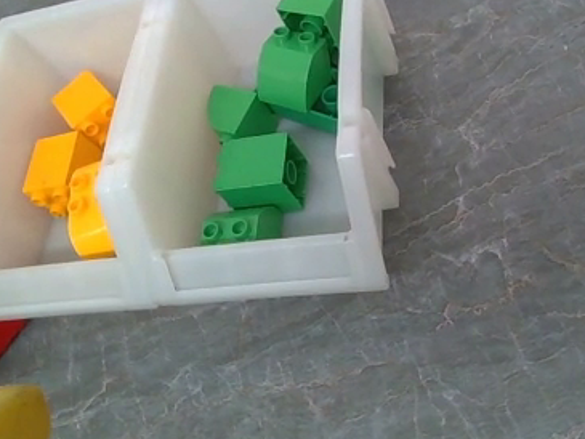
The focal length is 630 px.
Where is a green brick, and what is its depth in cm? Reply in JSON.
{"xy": [238, 114], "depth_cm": 35.0}
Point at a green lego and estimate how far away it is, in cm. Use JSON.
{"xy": [263, 170], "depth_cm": 32.3}
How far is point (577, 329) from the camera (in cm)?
27.4
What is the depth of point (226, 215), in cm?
32.5
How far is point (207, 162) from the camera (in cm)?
35.1
